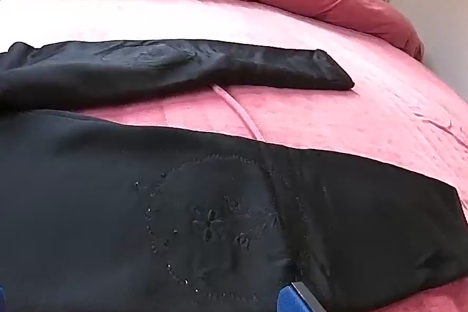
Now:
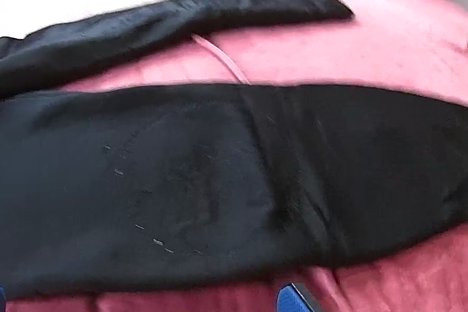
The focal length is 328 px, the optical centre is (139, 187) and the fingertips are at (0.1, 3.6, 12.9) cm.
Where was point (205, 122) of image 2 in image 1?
[229, 174]
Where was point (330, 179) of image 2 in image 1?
[332, 241]
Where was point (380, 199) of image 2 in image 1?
[370, 262]
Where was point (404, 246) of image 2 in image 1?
[385, 303]
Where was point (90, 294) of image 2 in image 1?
out of view
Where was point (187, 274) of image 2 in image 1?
out of view
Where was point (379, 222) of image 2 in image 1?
[368, 281]
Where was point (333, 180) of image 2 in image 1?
[334, 242]
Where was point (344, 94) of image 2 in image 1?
[347, 163]
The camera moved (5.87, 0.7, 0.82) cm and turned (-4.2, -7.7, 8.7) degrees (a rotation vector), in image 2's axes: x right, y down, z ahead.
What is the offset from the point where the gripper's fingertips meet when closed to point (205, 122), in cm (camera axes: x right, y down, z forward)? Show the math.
Match in image 1: (229, 174)
Lens distortion: small
With the camera's turn undone = (229, 174) rotated by (4.2, 7.7, -8.7) degrees = (274, 131)
Shift in x = 274 - 205 = 69 px
Pixels from centre = 274 - 139 = 135 px
Depth = (focal length * move right - pixels from centre * move ahead) / shift = (328 * 5.87 - 135 * 0.82) / 69 = (1925.36 - 110.7) / 69 = 1814.66 / 69 = 26.3 cm
Right of the camera: about 5.4 cm
Down from the camera: about -5.4 cm
Offset = (right, down, depth) - fingertips = (5.4, -5.4, 26.3) - (0.1, 3.6, 12.9) = (5.3, -9.0, 13.4) cm
Between the fingers? no
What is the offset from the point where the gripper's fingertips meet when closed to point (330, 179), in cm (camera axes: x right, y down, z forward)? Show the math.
Match in image 1: (332, 241)
Lens distortion: too large to triangulate
Depth by eye: about 21.1 cm
Right of the camera: about 14.0 cm
Down from the camera: about -0.6 cm
Offset = (right, down, depth) - fingertips = (14.0, -0.6, 21.1) - (0.1, 3.6, 12.9) = (13.9, -4.2, 8.2) cm
Between the fingers? no
